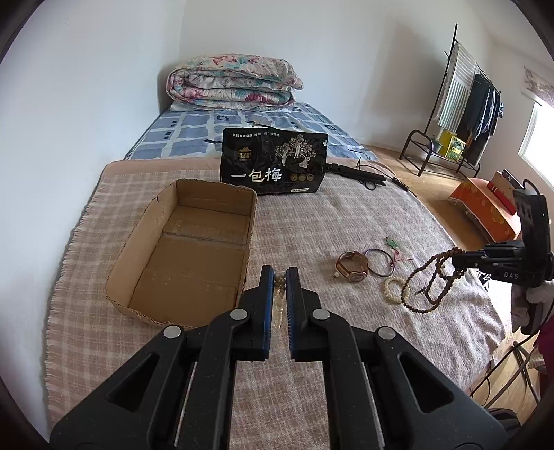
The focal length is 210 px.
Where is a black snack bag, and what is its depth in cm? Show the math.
Pixel: (274, 166)
Opposite edges: (271, 194), (277, 128)
Size in pixels = sqrt((277 - 271)^2 + (194 - 128)^2) = 66 px
Physical size: about 14.6 cm
Depth = focal length * physical size / size in pixels = 210 * 14.6 / 66 = 46.5 cm
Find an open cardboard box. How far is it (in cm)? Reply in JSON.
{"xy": [139, 235], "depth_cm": 27.6}
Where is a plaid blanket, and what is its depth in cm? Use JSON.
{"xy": [312, 215], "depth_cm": 45.7}
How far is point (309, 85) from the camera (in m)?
1.474
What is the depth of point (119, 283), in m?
0.217
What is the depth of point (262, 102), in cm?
107.2
